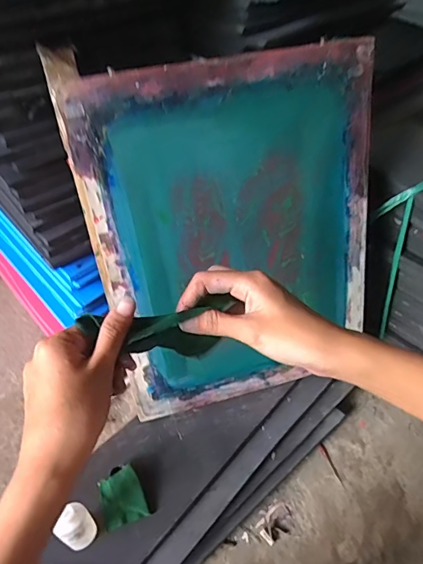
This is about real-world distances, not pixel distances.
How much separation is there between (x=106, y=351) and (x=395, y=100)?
927 millimetres

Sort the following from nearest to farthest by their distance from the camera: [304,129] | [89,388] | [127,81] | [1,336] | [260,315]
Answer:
[89,388] < [260,315] < [127,81] < [304,129] < [1,336]

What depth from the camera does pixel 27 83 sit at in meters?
0.494

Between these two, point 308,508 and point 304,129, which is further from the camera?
point 308,508

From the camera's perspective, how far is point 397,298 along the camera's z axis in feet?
2.417

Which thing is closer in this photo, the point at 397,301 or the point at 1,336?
the point at 397,301

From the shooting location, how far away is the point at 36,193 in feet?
1.807

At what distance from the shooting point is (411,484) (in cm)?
67.7

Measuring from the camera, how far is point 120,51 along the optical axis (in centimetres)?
57.4

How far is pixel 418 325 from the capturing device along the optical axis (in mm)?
734

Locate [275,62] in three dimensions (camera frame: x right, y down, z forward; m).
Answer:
(0.073, -0.250, 0.501)

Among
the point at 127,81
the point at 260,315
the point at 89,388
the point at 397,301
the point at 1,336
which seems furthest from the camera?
the point at 1,336

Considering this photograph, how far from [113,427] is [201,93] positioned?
538 millimetres

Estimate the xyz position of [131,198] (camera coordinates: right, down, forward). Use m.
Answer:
(-0.095, -0.101, 0.527)

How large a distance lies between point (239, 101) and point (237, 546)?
23.41 inches

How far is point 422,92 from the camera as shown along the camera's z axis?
0.979m

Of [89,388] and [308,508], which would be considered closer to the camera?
[89,388]

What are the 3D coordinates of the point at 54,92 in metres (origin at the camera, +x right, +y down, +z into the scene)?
(-0.165, -0.199, 0.463)

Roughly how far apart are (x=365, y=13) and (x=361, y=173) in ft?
0.932

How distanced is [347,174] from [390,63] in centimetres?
49.7

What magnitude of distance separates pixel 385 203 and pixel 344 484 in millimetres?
434

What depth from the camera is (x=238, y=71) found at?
19.67 inches

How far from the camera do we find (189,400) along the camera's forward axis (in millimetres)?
674
